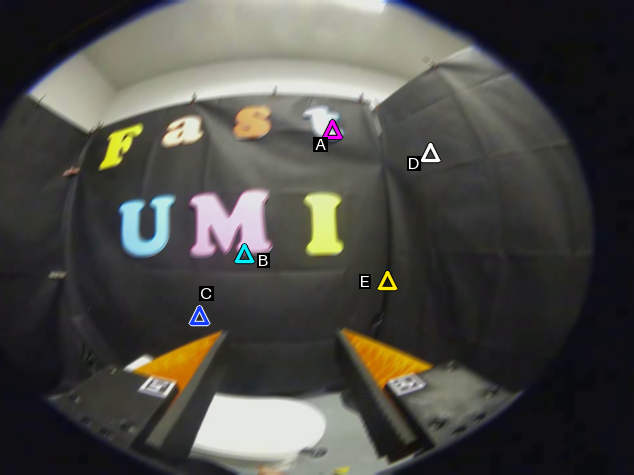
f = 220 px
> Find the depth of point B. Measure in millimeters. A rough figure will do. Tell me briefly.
The depth at point B is 860 mm.
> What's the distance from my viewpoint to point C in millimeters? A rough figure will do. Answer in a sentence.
The estimated depth of point C from the camera is 786 mm.
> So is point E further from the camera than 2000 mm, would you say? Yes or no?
no
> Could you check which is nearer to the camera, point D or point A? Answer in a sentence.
Of point D and point A, the camera is closer to point D.
